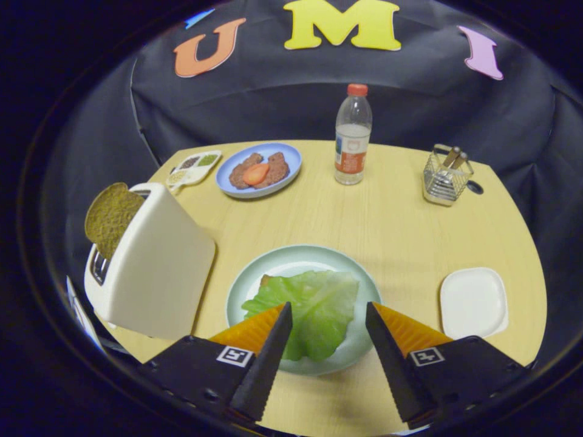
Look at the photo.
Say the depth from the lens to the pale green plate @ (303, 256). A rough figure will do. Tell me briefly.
0.27 metres, roughly.
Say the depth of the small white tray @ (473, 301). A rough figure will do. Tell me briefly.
0.17 metres, roughly.
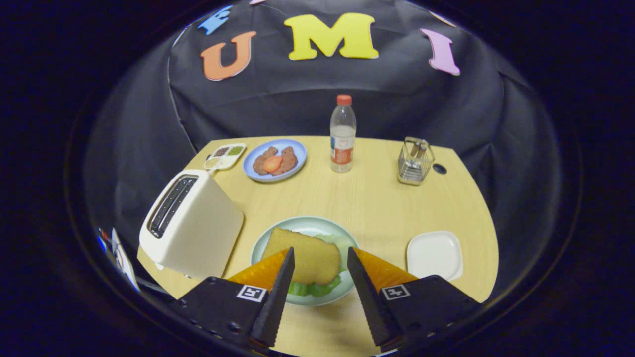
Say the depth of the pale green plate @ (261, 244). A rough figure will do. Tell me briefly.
0.27 metres, roughly.
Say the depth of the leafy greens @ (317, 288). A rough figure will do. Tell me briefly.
0.20 metres, roughly.
